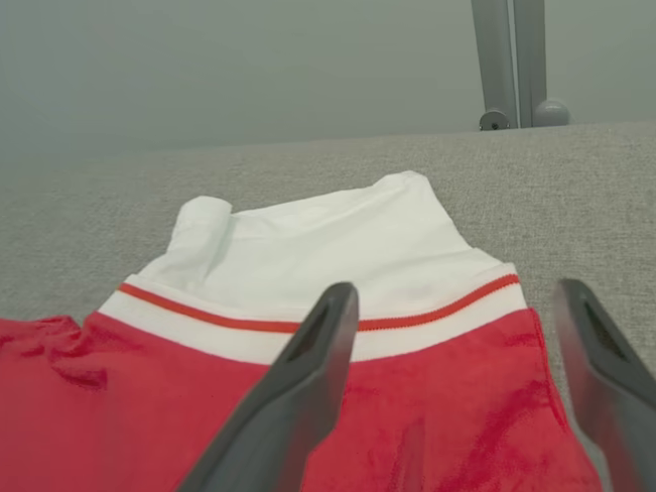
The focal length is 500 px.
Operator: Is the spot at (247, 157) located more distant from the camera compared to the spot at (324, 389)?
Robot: yes
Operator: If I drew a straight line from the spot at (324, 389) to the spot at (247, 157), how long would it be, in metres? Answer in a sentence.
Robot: The distance separating the spot at (324, 389) and the spot at (247, 157) is roughly 0.287 m.
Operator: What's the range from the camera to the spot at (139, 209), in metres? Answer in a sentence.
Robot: The distance between the lens and the spot at (139, 209) is 0.323 m.
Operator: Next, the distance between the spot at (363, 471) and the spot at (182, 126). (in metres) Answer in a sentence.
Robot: distance from the spot at (363, 471) to the spot at (182, 126) is roughly 0.703 m
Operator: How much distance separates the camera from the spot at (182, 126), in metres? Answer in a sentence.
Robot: In camera coordinates, the spot at (182, 126) has a depth of 0.765 m.
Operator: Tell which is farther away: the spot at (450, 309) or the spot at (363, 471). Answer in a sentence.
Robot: Of the two, the spot at (450, 309) and the spot at (363, 471), the farther is the spot at (450, 309).
